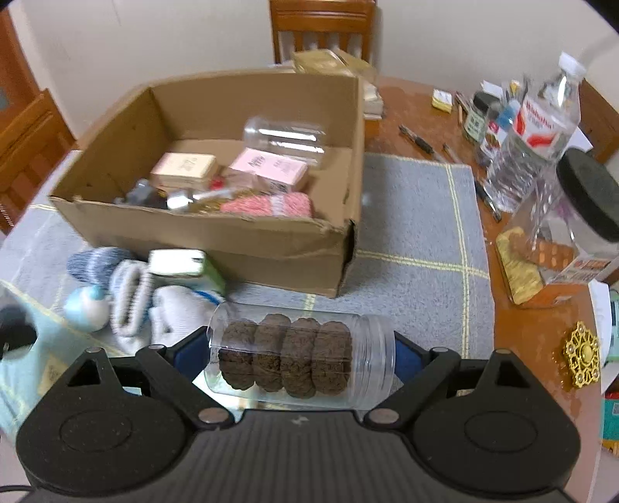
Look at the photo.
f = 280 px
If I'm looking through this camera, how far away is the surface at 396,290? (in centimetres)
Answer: 24.8
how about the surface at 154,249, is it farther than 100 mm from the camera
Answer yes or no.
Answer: Yes.
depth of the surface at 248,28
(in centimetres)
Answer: 84.1
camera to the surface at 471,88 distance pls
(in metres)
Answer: 0.848
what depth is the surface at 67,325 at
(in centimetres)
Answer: 24.2
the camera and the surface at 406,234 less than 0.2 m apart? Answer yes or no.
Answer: No.
